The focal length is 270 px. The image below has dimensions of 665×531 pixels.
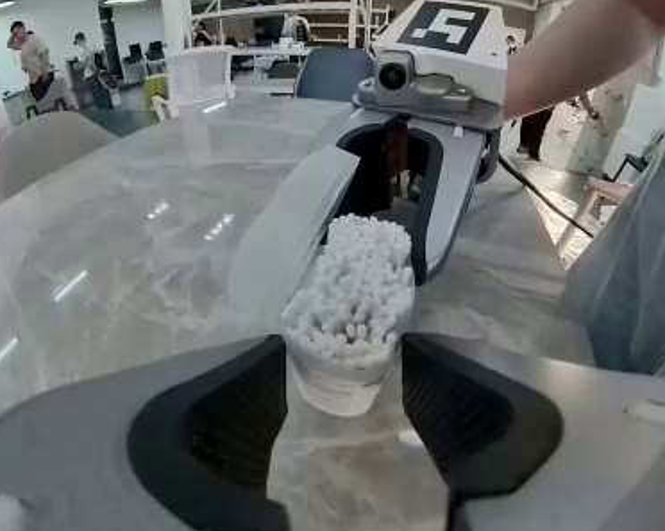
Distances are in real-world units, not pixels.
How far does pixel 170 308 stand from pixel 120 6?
27.514 feet

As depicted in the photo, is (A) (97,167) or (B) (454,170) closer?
(B) (454,170)

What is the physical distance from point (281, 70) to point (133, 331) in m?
3.72

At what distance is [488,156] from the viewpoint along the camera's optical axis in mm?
167

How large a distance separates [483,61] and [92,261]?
349 mm

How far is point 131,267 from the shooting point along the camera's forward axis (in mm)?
207

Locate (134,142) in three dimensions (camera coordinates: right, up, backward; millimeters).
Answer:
(-362, 204, -389)

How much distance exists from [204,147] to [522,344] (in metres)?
0.46

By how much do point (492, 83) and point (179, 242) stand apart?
0.915 feet

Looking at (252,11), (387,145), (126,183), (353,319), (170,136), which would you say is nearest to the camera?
(353,319)

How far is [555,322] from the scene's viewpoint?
174 millimetres

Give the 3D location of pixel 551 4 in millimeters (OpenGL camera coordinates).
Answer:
(4488, 4921, -2772)

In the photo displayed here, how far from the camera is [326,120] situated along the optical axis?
0.46 meters

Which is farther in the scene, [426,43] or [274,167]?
[274,167]

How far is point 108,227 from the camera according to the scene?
0.24m

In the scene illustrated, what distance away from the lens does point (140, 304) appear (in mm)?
184

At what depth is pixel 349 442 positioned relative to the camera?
0.13m

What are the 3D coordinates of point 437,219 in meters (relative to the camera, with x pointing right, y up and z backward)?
(0.051, 0.021, -0.124)

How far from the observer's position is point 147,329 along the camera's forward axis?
171mm

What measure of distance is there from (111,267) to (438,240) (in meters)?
0.26

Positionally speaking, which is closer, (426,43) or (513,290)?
(426,43)

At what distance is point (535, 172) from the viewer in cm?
206.0

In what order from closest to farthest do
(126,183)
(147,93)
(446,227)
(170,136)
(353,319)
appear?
(353,319)
(446,227)
(126,183)
(170,136)
(147,93)
